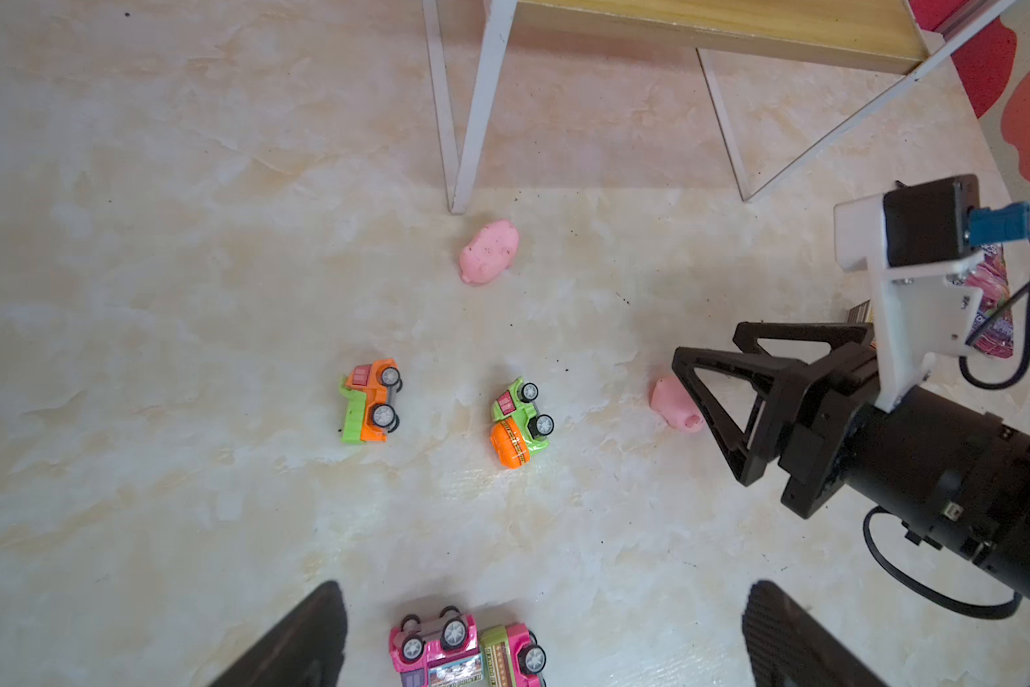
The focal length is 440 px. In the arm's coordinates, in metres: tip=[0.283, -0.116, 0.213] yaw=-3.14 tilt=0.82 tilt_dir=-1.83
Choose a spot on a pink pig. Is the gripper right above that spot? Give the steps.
Pink pig: pixel (489, 252)
Going straight down, the gripper lands at: (458, 538)
Gap right in the picture ≈ 0.008 m
Gap up in the picture ≈ 0.175 m
Picture right, in the arm's axes = (cos(yaw), sin(yaw)) = (cos(-3.14), sin(-3.14)) = (-1.000, -0.002)
Picture up, in the arm's axes = (-sin(yaw), cos(yaw)) = (0.002, -1.000)
Move = gap right × picture right + gap up × picture up = 0.008 × (-1.000, -0.002) + 0.175 × (0.002, -1.000) = (-0.008, -0.175) m
Target = tip + move = (0.283, -0.116) + (-0.008, -0.175) = (0.275, -0.291) m
Distance to move = √((-0.008)² + (-0.175)²) = 0.175 m
Lined up (within 0.02 m)? 0.175 ≥ 0.02, so no
